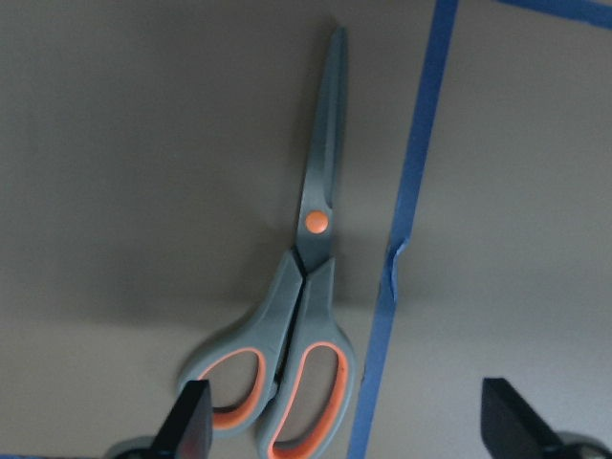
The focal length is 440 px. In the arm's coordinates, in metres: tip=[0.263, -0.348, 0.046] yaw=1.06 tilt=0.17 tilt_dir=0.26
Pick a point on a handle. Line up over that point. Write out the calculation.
Handle: at (316, 330)
Going straight down, the gripper lands at: (324, 334)
Error right in the picture ≈ -0.004 m
Error up in the picture ≈ 0.003 m
Picture right, in the arm's axes = (cos(yaw), sin(yaw)) = (cos(1.06), sin(1.06)) = (0.489, 0.872)
Picture up, in the arm's axes = (-sin(yaw), cos(yaw)) = (-0.872, 0.489)
Move = error right × picture right + error up × picture up = -0.004 × (0.489, 0.872) + 0.003 × (-0.872, 0.489) = (-0.005, -0.002) m
Target = tip + move = (0.263, -0.348) + (-0.005, -0.002) = (0.258, -0.350) m
Length of the move = √((-0.005)² + (-0.002)²) = 0.005 m
Already lined up (within 0.02 m)? 0.005 < 0.02, so yes
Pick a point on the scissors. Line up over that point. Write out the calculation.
Scissors: at (292, 324)
Going straight down, the gripper lands at: (324, 334)
Error right in the picture ≈ -0.014 m
Error up in the picture ≈ 0.005 m
Picture right, in the arm's axes = (cos(yaw), sin(yaw)) = (cos(1.06), sin(1.06)) = (0.489, 0.872)
Picture up, in the arm's axes = (-sin(yaw), cos(yaw)) = (-0.872, 0.489)
Move = error right × picture right + error up × picture up = -0.014 × (0.489, 0.872) + 0.005 × (-0.872, 0.489) = (-0.011, -0.010) m
Target = tip + move = (0.263, -0.348) + (-0.011, -0.010) = (0.252, -0.358) m
Length of the move = √((-0.011)² + (-0.010)²) = 0.015 m
Already lined up (within 0.02 m)? 0.015 < 0.02, so yes
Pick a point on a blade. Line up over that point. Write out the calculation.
Blade: at (316, 222)
Going straight down, the gripper lands at: (324, 334)
Error right in the picture ≈ -0.003 m
Error up in the picture ≈ 0.052 m
Picture right, in the arm's axes = (cos(yaw), sin(yaw)) = (cos(1.06), sin(1.06)) = (0.489, 0.872)
Picture up, in the arm's axes = (-sin(yaw), cos(yaw)) = (-0.872, 0.489)
Move = error right × picture right + error up × picture up = -0.003 × (0.489, 0.872) + 0.052 × (-0.872, 0.489) = (-0.047, 0.023) m
Target = tip + move = (0.263, -0.348) + (-0.047, 0.023) = (0.216, -0.325) m
Length of the move = √((-0.047)² + 0.023²) = 0.052 m
Already lined up (within 0.02 m)? 0.052 ≥ 0.02, so no
